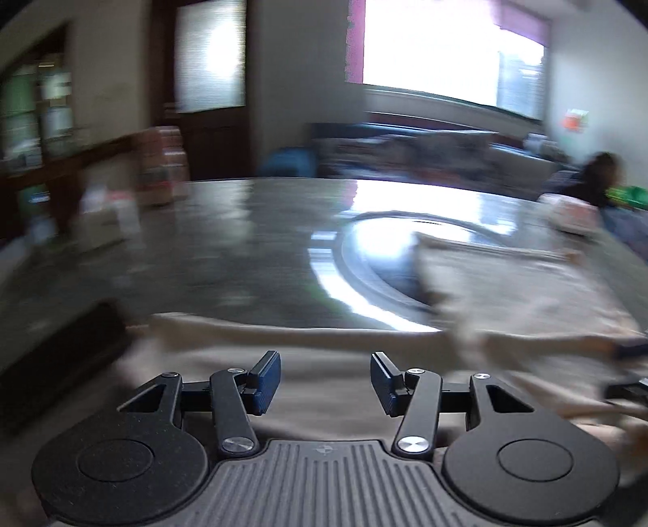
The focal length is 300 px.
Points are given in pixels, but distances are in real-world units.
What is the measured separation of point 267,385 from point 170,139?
0.545m

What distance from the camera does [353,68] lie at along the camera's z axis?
1645 mm

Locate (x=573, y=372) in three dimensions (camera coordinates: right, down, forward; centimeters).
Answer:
(20.7, 7.2, 18.2)

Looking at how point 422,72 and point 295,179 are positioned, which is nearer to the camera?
point 295,179

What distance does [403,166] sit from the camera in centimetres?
177.6

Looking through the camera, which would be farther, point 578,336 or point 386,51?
point 386,51

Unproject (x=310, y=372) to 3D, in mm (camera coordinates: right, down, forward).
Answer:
(-11, 59, 202)

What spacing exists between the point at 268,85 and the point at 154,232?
1800 mm

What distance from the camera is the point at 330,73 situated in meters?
1.655

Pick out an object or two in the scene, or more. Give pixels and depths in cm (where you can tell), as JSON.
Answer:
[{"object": "round inset ring", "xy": [365, 276]}, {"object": "cream garment", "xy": [324, 345], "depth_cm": 22.2}]

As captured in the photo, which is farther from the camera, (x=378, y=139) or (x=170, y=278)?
(x=378, y=139)

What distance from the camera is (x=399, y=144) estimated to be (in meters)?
1.729

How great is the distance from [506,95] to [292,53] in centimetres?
221.3

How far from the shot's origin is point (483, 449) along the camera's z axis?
0.172 ft

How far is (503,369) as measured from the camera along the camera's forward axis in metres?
0.189

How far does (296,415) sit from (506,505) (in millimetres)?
149

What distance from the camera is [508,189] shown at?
179.6 cm

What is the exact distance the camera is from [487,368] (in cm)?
18.8
